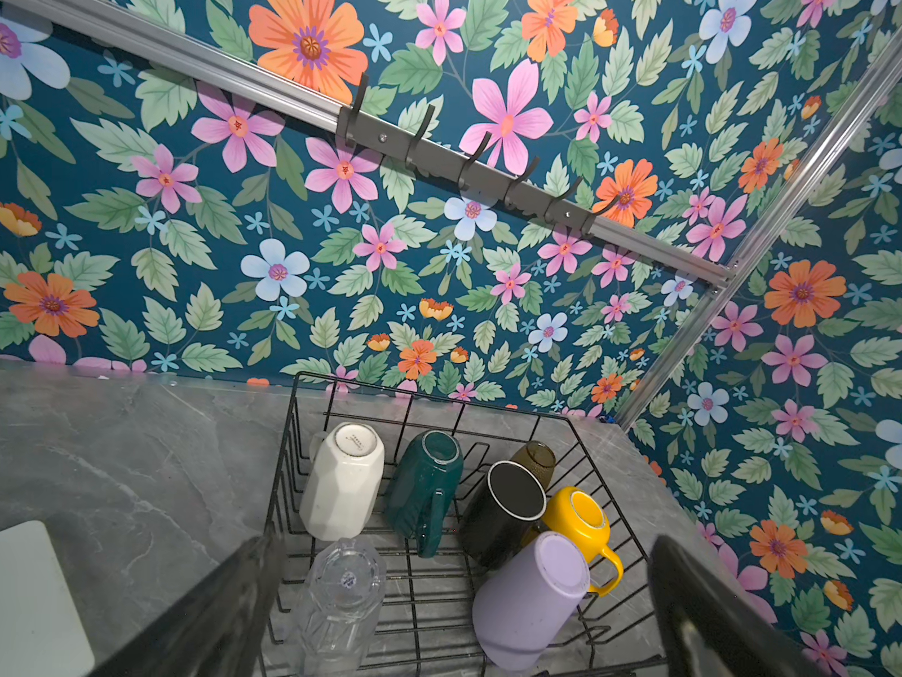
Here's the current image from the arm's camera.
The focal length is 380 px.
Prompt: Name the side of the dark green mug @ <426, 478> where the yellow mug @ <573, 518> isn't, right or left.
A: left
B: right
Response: A: left

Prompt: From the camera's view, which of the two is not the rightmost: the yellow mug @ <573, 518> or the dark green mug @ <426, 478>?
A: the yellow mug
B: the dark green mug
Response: B: the dark green mug

